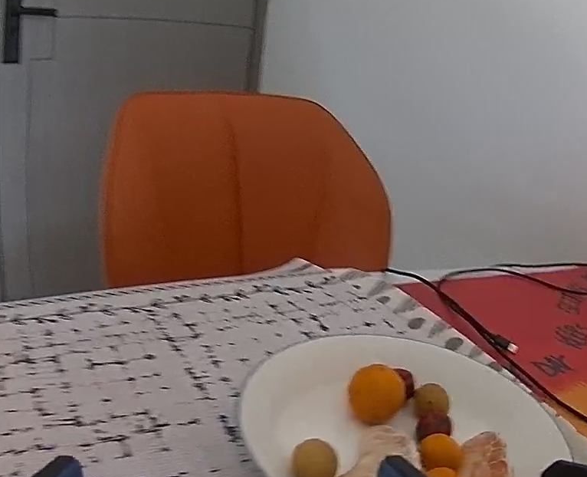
<question>Let me check the distance from the spot at pixel (170,447) to the spot at pixel (496,90).
(A) 57.0 cm (B) 97.1 cm (C) 165.6 cm (D) 282.3 cm</question>
<answer>B</answer>
<question>Determine whether the spot at pixel (337,19) or the spot at pixel (20,441) is closer to the camera.
(A) the spot at pixel (337,19) (B) the spot at pixel (20,441)</question>
<answer>B</answer>
<question>Can you tell how far the spot at pixel (357,373) is from the camera?
(A) 36.4 cm (B) 93.0 cm (C) 58.2 cm</question>
<answer>A</answer>
<question>Is the spot at pixel (306,131) nearer the camera than the spot at pixel (496,90), or is it the reverse?
(A) the spot at pixel (306,131) (B) the spot at pixel (496,90)</question>
<answer>A</answer>
<question>Quick check: how far is the spot at pixel (357,373) from the spot at pixel (337,19)?
(A) 128.3 cm (B) 201.3 cm</question>
<answer>A</answer>
